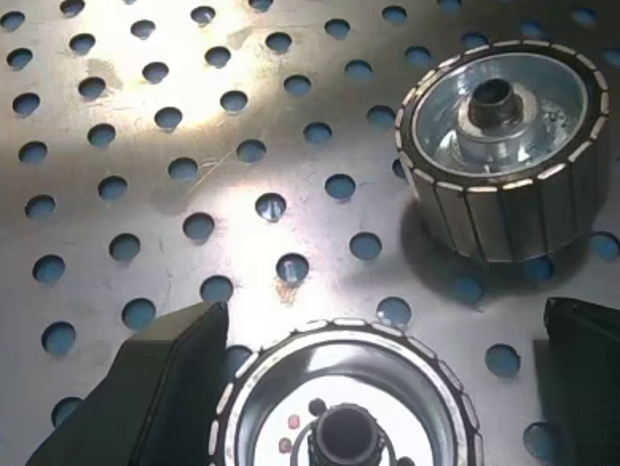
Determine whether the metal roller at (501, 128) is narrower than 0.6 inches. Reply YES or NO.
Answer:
NO
